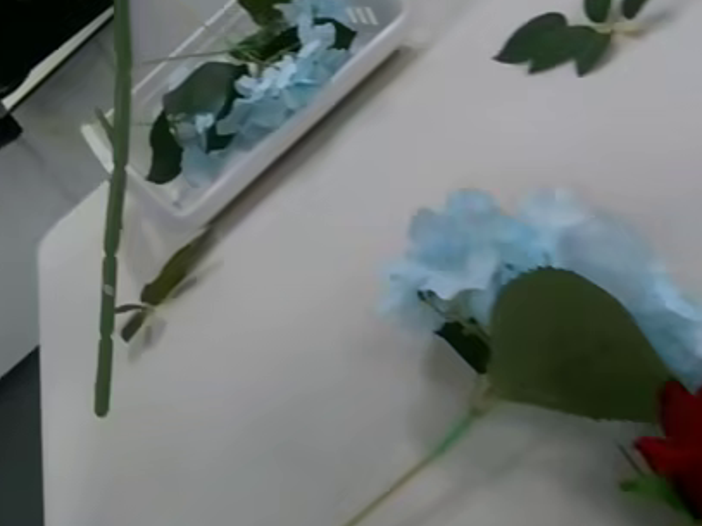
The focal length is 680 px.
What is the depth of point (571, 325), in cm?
28.7
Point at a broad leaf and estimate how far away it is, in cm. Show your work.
Pixel: (564, 342)
Edge pixels: (491, 325), (663, 363)
Apparent size = sqrt((663 - 491)**2 + (363 - 325)**2) = 176 px
True size ~ 7.2 cm
Distance from the camera = focal length * true size / apparent size = 680 * 7.2 / 176 = 27.8 cm
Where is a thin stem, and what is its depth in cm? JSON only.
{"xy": [475, 411], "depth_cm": 37.5}
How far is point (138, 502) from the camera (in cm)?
49.8
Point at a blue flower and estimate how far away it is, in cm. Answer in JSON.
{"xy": [461, 261], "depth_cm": 33.9}
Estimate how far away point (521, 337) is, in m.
0.306
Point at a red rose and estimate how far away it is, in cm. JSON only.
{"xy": [690, 452], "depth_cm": 23.9}
